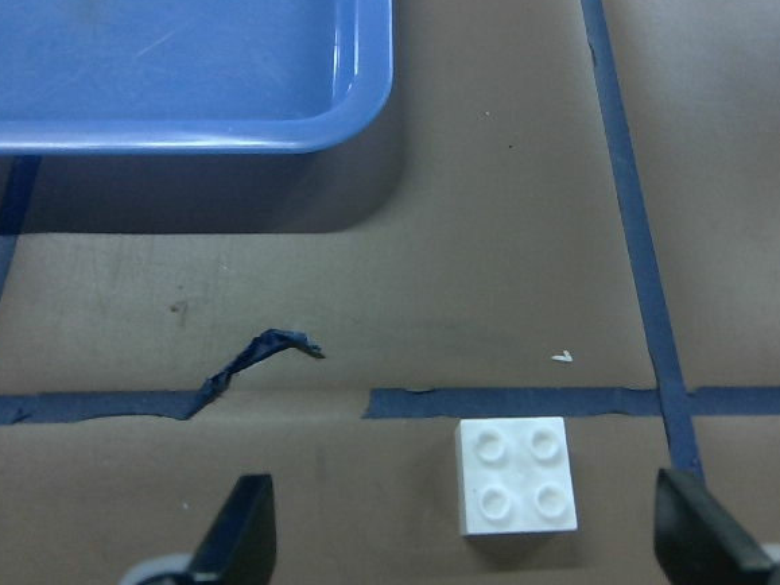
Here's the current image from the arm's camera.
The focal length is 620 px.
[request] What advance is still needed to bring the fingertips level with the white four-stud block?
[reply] 0.021m
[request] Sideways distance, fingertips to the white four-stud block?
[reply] 0.016m to the right
